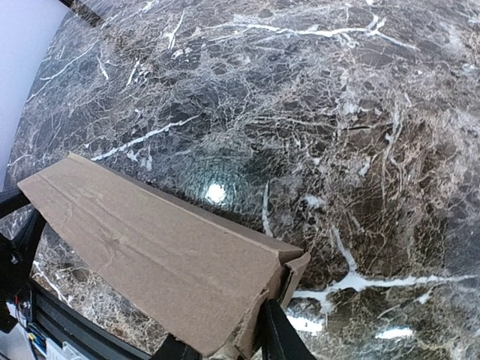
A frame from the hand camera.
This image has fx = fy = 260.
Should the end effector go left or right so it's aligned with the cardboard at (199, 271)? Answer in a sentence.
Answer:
I'm going with left.
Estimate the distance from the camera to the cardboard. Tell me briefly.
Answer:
Somewhere near 89 millimeters.
